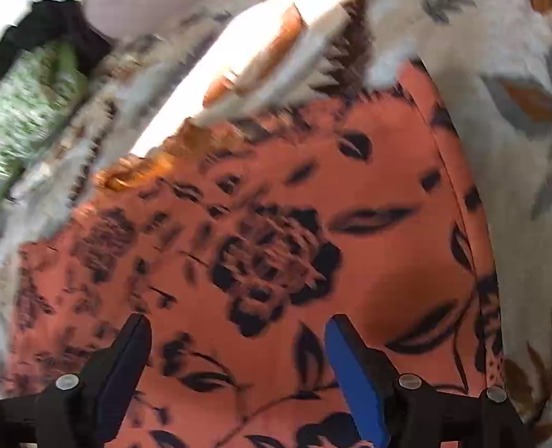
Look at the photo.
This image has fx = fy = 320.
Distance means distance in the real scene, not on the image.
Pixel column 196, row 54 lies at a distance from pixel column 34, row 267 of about 14.4 in.
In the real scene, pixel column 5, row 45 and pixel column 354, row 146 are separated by 33.7 in, point to point.
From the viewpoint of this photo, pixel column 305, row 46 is 11.4 in away.
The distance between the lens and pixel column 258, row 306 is 6.6 in.
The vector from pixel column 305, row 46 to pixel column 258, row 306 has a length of 10.2 in.
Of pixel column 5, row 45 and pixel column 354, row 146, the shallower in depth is pixel column 354, row 146.
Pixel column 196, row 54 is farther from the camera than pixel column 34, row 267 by 2.7 in.
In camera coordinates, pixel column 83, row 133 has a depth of 18.7 in.
